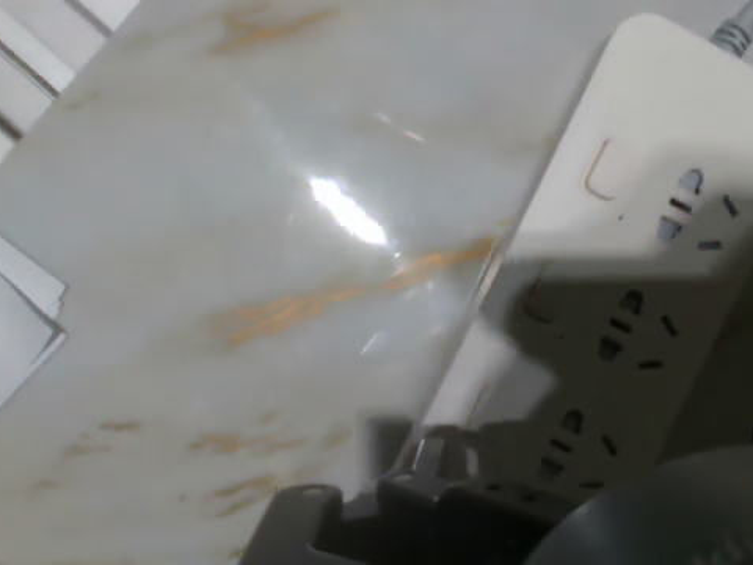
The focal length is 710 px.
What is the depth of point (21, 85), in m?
0.235
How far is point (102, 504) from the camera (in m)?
0.244
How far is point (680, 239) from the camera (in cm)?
22.5
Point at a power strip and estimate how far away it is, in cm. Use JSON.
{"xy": [611, 287], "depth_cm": 22.5}
